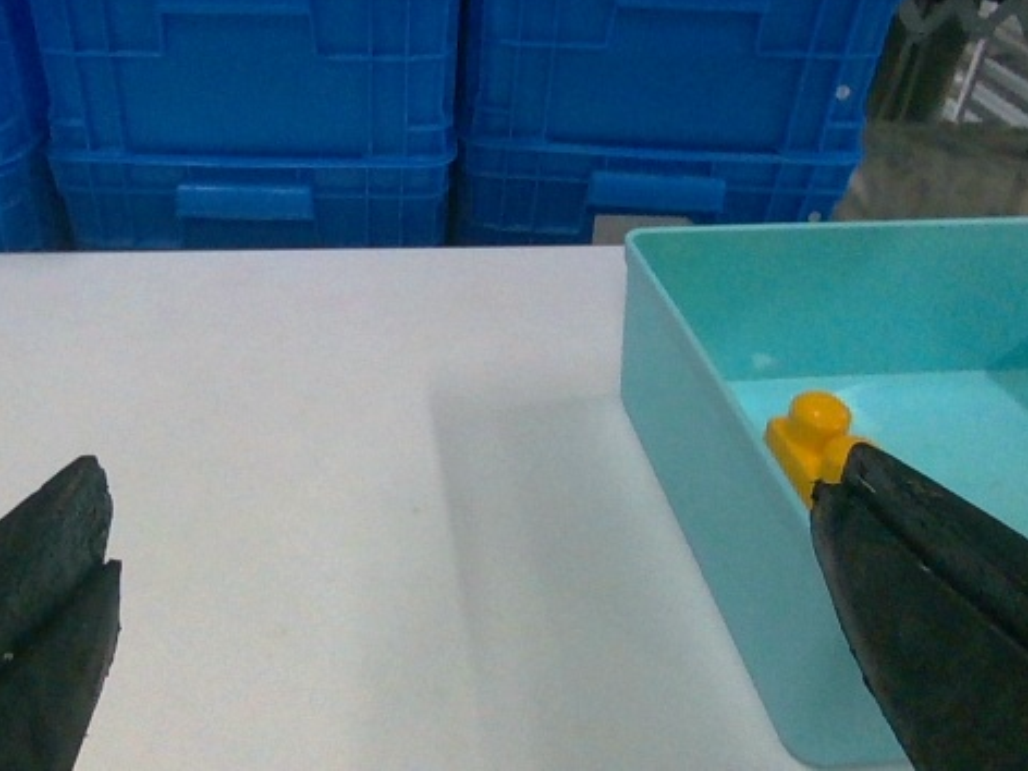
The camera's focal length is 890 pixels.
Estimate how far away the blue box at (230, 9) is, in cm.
61.3
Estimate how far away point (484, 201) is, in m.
0.728
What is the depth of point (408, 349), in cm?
54.7
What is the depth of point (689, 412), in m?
0.389
